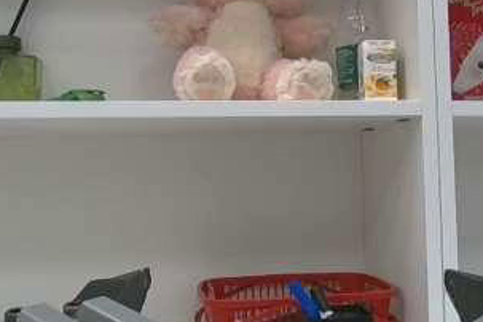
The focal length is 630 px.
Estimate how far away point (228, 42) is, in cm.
78.9
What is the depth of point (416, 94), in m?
0.723
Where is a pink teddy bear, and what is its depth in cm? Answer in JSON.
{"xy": [246, 31], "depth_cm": 79.9}
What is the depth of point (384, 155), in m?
0.835
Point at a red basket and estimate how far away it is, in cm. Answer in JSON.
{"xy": [238, 305], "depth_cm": 71.6}
